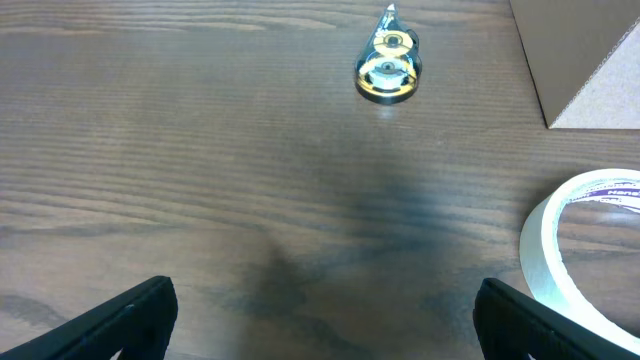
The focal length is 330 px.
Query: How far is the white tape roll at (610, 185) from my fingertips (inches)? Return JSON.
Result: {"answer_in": 6.7}
